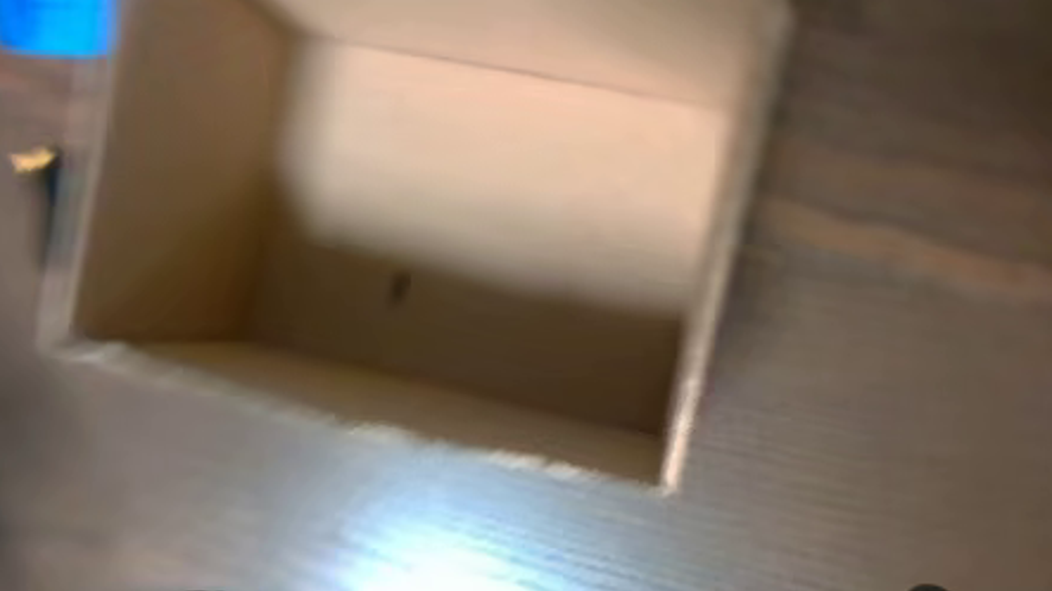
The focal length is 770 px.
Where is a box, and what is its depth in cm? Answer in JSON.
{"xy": [407, 212], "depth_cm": 31.6}
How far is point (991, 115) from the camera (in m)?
0.285
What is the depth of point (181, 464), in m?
0.336
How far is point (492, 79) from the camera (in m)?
0.310
